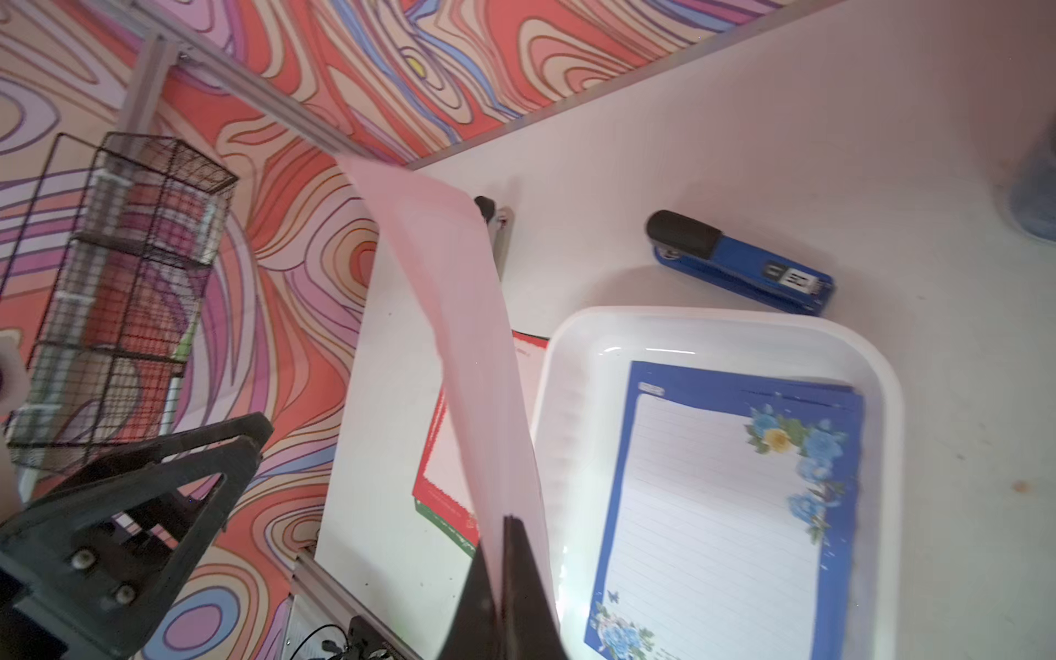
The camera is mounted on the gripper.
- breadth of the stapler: 0.043 m.
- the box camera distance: 0.235 m.
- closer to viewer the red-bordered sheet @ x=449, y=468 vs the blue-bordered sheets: The blue-bordered sheets.
